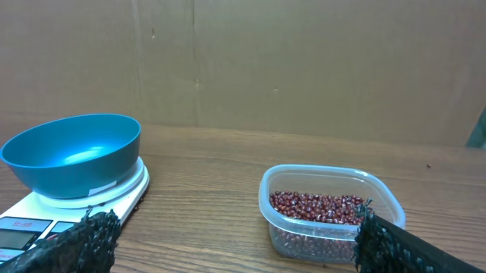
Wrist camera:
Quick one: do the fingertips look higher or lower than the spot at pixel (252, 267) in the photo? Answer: In the photo, the fingertips appear higher than the spot at pixel (252, 267).
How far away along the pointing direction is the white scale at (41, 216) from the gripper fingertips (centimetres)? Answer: The white scale: 16.8 cm.
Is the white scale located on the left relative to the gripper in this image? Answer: yes
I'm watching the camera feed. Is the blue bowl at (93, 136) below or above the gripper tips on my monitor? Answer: The blue bowl at (93, 136) appears above the gripper tips in the camera image.
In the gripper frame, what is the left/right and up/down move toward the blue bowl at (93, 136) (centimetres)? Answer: Move the gripper 25.3 cm left and 10.5 cm down.
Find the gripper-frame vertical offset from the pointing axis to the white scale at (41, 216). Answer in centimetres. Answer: Go 15.3 cm down.
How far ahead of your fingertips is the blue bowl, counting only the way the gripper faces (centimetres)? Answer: 30.6 cm from the fingertips.
